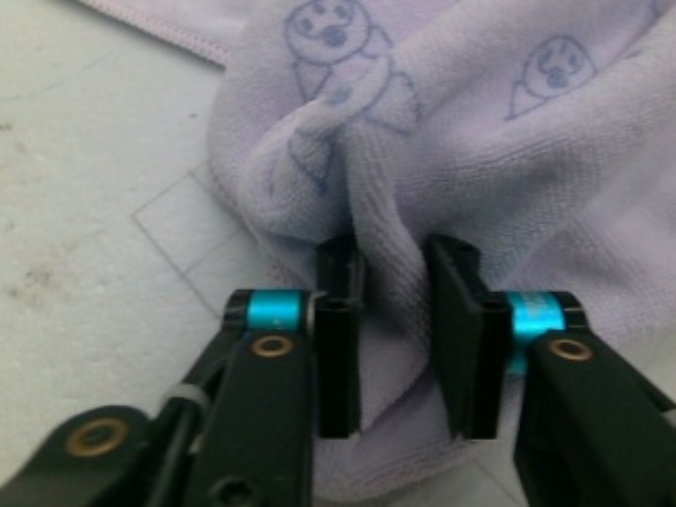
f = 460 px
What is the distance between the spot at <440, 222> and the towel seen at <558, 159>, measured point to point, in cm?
2.5 centimeters
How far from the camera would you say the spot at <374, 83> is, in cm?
8.3 centimeters
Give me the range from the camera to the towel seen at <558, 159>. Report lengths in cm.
8.7 centimeters
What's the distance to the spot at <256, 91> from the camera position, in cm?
10.4 centimeters
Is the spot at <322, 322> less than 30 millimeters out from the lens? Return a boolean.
false
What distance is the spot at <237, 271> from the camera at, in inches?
4.6 inches
